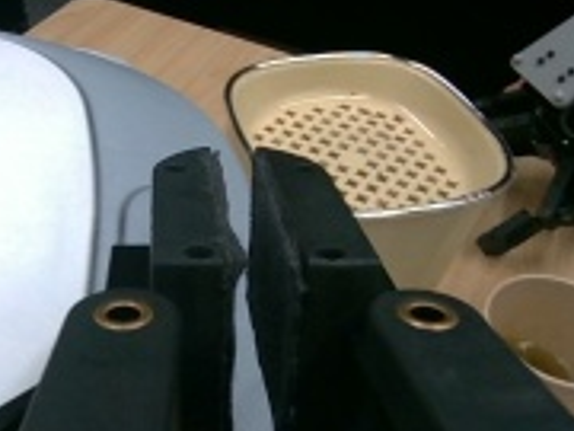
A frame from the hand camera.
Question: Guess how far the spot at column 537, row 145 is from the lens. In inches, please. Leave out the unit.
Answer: 21.1

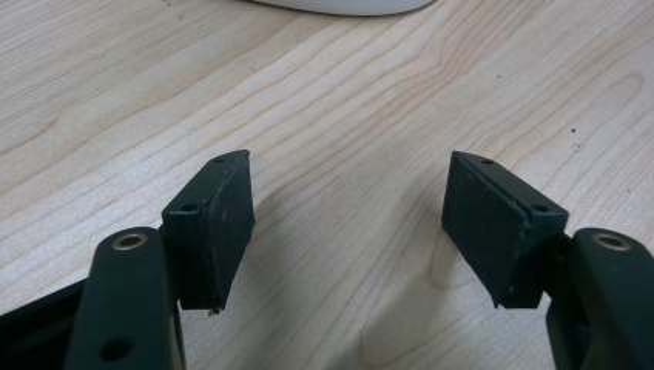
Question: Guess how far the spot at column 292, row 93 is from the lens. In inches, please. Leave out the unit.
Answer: 5.1

